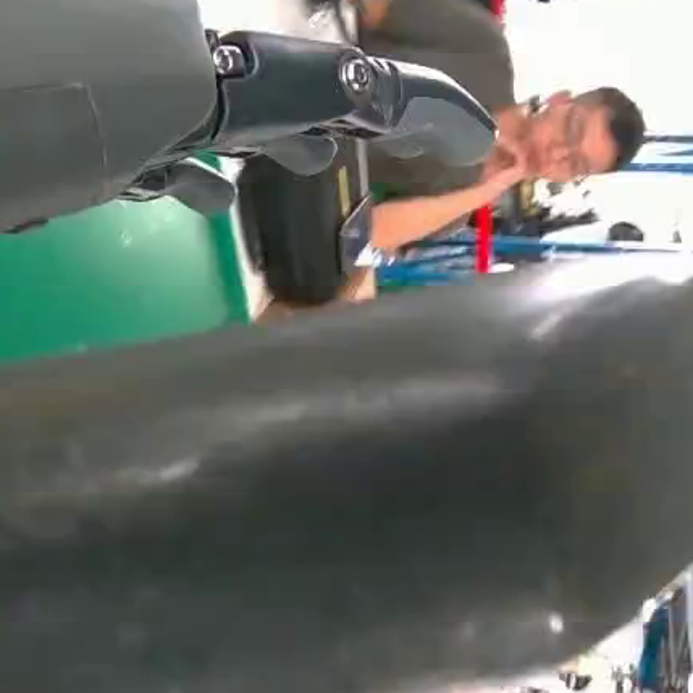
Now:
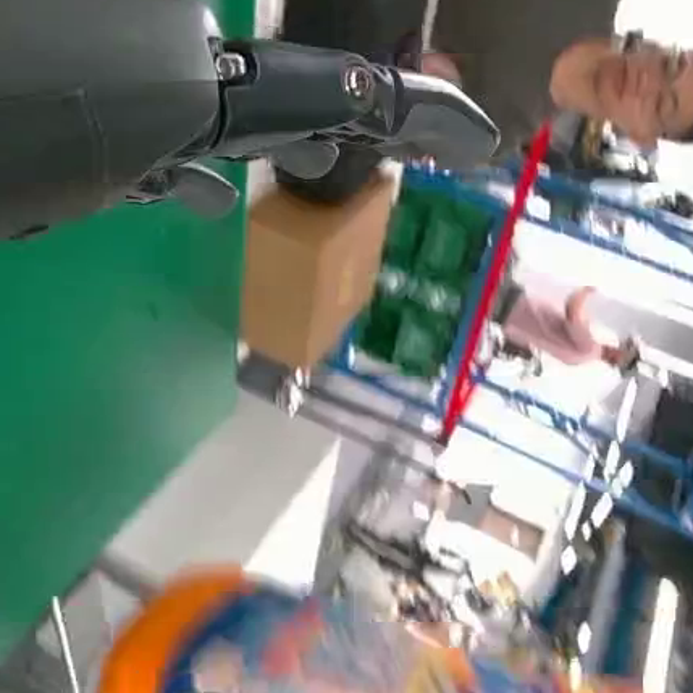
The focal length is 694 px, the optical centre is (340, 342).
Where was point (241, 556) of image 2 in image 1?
hidden
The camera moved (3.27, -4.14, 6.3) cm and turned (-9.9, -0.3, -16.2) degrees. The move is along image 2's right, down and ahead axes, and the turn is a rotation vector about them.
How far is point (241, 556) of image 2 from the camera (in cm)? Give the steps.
Match in image 1: hidden, so can't triangulate
Estimated depth ≈ 146.1 cm
